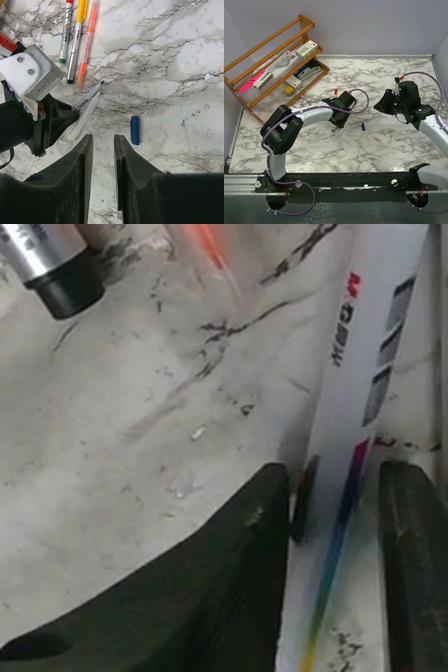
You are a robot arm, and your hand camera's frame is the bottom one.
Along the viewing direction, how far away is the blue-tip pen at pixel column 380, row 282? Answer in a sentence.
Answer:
The camera is separated from the blue-tip pen at pixel column 380, row 282 by 5.0 inches.
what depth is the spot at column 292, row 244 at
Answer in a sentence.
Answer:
The spot at column 292, row 244 appears at a camera distance of 5.2 inches.
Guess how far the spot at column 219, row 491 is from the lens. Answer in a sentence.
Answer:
In this image, the depth of the spot at column 219, row 491 is roughly 6.2 inches.
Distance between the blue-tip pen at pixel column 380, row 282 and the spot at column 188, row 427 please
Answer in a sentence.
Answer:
Between the blue-tip pen at pixel column 380, row 282 and the spot at column 188, row 427, the distance is 1.7 inches.
